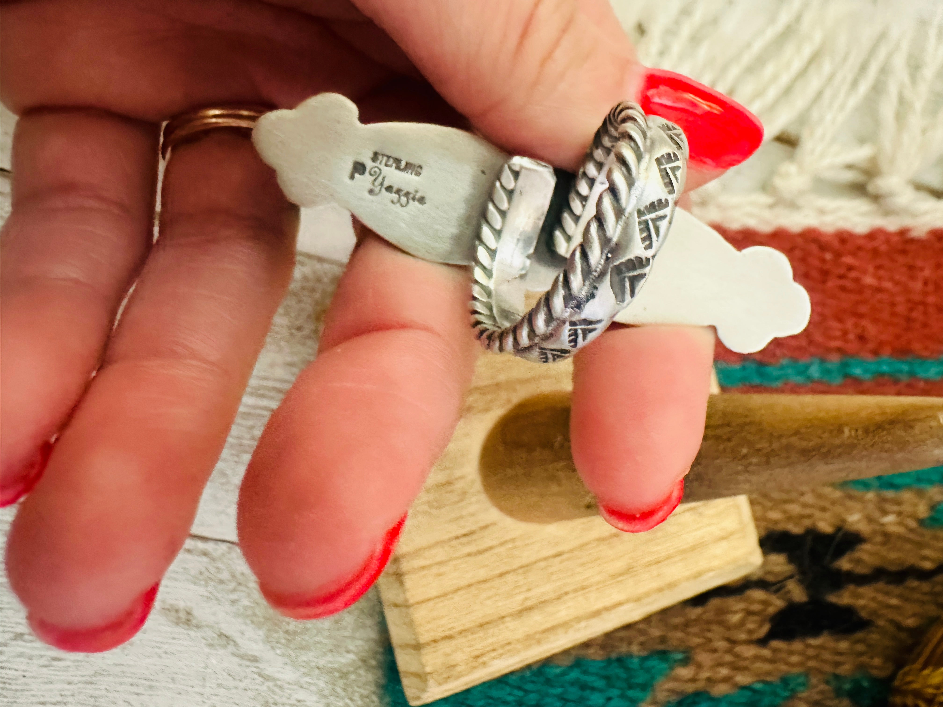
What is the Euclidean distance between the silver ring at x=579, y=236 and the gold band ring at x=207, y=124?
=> 44mm
